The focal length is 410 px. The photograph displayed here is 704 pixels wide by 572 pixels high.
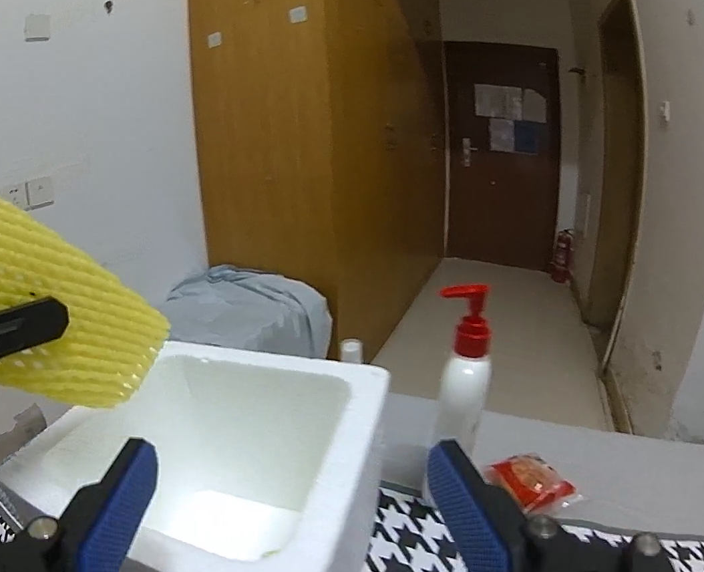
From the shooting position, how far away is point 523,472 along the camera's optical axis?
1.109 feet

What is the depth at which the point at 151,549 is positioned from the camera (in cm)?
11.8

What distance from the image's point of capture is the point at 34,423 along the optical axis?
2.983 ft

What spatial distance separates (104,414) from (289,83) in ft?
4.381

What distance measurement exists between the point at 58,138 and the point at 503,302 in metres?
2.792

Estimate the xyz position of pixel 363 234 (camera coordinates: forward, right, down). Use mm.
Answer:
(1702, 51, -213)

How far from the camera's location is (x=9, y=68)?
2.347 ft

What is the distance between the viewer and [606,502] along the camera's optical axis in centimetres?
31.1

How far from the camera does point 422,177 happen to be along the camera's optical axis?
8.801 ft

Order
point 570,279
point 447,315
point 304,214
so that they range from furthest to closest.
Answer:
point 570,279 → point 447,315 → point 304,214

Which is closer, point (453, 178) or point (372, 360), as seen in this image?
point (372, 360)

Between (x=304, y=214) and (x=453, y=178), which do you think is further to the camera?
(x=453, y=178)

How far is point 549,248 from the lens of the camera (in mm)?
3469

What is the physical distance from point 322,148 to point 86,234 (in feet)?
2.694

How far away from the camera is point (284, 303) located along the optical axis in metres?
1.377

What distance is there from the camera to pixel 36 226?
134mm

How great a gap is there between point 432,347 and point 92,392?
85.32 inches

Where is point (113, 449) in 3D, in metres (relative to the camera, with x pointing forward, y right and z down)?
(0.213, -0.150, 0.102)

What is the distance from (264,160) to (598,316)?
2.311m

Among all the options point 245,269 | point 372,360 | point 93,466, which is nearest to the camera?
point 93,466

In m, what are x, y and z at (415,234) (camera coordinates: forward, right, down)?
(2.602, 0.408, -0.334)

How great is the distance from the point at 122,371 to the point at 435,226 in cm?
327.2

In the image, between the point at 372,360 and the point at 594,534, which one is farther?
the point at 372,360
